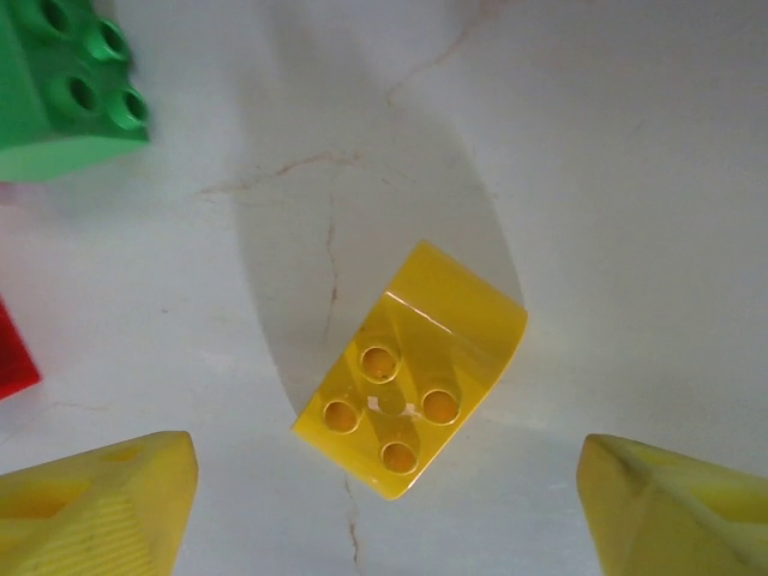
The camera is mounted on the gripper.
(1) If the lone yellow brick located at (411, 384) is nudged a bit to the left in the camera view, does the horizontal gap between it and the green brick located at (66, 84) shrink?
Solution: yes
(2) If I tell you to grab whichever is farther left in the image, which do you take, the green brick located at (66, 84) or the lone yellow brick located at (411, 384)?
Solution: the green brick
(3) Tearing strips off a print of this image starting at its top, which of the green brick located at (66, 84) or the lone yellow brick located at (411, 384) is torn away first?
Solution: the green brick
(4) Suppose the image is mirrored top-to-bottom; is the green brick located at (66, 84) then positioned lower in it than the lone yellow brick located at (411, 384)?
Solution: yes
